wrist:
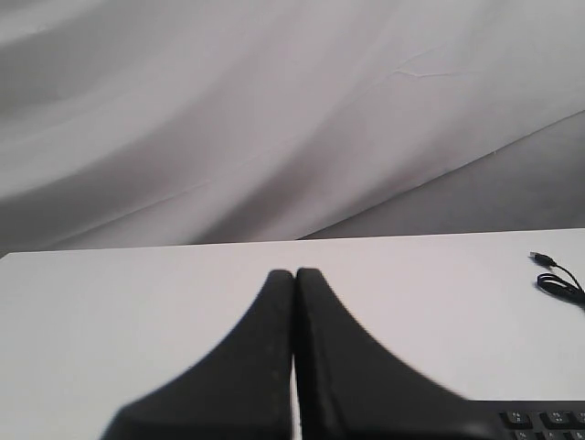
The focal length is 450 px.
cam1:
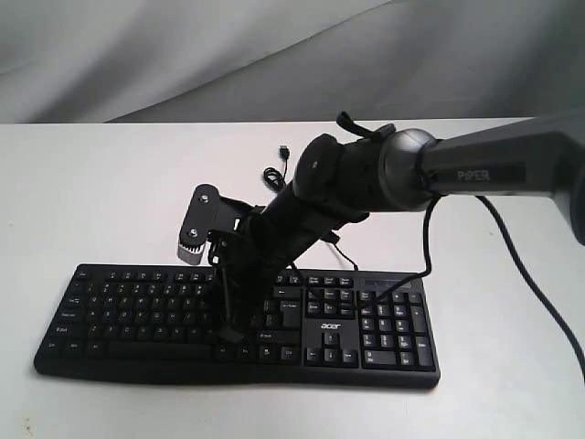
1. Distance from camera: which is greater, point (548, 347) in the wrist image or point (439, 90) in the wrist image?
point (439, 90) in the wrist image
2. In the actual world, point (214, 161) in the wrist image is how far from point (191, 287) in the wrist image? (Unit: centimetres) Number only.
26.0
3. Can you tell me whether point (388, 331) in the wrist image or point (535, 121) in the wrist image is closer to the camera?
point (388, 331) in the wrist image
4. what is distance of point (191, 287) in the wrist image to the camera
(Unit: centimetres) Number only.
50.0
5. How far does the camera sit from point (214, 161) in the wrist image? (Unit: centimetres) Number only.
70.6
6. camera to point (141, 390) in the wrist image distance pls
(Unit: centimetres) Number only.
37.1
